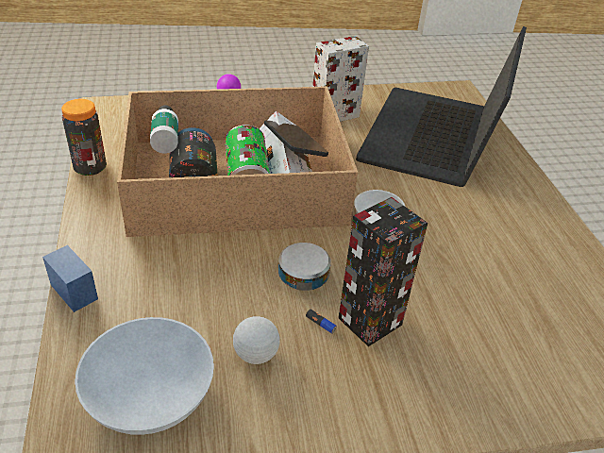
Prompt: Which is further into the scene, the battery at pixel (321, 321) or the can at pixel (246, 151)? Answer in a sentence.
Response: The farther one is the can.

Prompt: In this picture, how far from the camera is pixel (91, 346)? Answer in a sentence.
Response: The camera is 82.5 centimetres from pixel (91, 346).

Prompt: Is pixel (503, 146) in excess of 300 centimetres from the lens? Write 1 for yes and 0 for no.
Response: 0

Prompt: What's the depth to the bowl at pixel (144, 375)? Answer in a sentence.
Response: Its depth is about 86.0 centimetres.

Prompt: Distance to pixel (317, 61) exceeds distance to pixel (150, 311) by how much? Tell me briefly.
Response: Close to 37.9 centimetres.

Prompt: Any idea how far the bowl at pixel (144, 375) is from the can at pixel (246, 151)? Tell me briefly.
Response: Estimated: 42.5 centimetres.

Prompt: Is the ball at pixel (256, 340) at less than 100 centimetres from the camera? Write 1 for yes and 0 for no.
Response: 1

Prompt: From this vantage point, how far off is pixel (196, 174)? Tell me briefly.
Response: Somewhere near 112.4 centimetres.

